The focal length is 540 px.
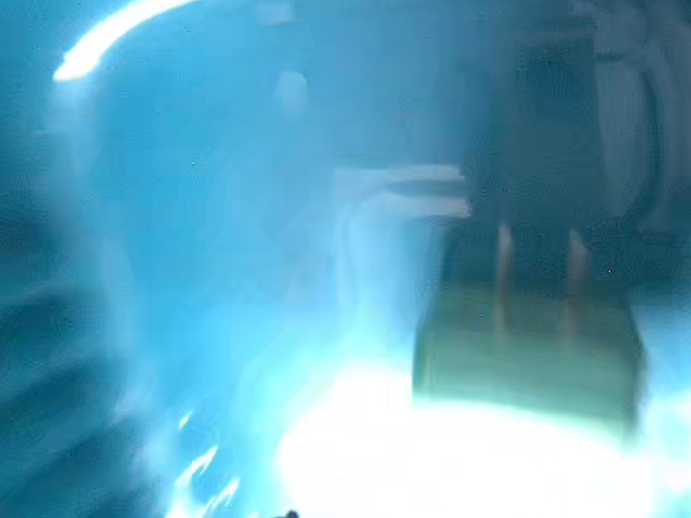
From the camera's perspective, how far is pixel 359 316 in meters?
0.132

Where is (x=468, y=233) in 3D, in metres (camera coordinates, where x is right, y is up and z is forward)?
(0.027, 0.005, 0.117)

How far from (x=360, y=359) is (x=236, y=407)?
0.035 m

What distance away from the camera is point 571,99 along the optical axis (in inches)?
3.97

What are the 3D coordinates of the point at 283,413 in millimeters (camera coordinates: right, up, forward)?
(-13, -35, 147)

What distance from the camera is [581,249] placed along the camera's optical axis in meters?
0.109

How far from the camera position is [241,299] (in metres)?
0.140

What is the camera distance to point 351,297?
5.16 inches

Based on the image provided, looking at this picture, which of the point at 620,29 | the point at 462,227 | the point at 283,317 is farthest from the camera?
the point at 283,317

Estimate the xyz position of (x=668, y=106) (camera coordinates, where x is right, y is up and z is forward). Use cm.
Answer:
(6.3, 2.8, 9.5)

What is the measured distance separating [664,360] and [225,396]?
106 millimetres

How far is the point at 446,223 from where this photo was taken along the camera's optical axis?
11.8 cm

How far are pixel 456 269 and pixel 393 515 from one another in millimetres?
64

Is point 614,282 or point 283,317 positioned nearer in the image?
point 614,282

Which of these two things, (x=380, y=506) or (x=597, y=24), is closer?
(x=597, y=24)

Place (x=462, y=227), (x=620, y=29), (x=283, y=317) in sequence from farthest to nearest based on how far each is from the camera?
1. (x=283, y=317)
2. (x=462, y=227)
3. (x=620, y=29)

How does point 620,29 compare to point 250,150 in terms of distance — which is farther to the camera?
point 250,150

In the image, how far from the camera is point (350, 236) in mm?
126

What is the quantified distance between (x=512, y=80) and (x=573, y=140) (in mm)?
17

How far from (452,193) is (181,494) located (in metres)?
0.106

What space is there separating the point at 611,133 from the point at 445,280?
47 millimetres

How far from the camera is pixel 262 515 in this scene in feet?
0.519

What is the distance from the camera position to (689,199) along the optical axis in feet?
0.319
